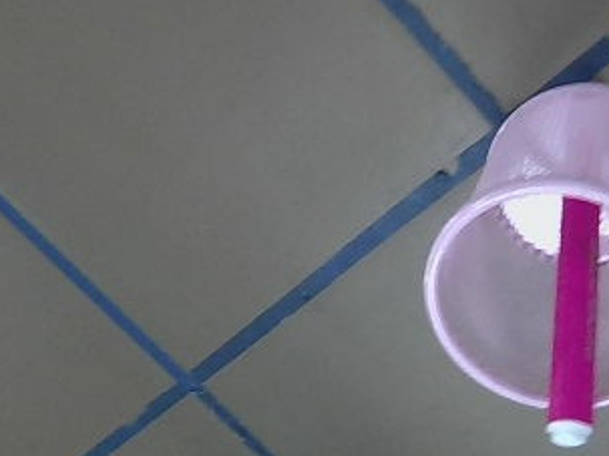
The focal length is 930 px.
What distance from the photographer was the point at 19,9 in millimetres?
455

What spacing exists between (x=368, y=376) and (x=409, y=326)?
0.139 feet

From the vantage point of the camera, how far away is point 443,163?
16.29 inches

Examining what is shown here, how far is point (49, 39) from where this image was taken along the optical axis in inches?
17.99

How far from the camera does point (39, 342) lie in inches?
22.20

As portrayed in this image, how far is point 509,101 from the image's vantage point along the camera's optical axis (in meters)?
0.390

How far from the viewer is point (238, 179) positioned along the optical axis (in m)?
0.457

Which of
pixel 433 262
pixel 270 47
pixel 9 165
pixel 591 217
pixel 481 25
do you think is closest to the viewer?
pixel 433 262

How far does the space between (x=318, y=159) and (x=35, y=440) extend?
0.303 meters

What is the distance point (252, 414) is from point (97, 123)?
0.184 metres

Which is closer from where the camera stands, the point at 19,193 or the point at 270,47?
the point at 270,47

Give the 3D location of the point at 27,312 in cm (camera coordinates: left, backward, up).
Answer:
(16.2, -55.5, -5.0)

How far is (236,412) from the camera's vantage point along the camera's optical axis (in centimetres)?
53.4

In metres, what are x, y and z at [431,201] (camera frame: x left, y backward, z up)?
(-0.058, -0.425, 0.012)

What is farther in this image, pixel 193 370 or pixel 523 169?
pixel 193 370

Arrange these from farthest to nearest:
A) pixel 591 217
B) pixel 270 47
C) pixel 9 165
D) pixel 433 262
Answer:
pixel 9 165
pixel 270 47
pixel 591 217
pixel 433 262

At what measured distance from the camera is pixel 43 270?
1.752ft

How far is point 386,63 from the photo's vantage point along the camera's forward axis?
0.401 m

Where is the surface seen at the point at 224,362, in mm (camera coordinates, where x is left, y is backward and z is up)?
(44, -519, -75)

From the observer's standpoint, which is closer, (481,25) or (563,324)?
(563,324)

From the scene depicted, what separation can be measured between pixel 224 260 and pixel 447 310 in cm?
17.9

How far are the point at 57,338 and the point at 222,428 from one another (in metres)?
0.111

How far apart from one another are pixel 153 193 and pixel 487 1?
0.198 meters
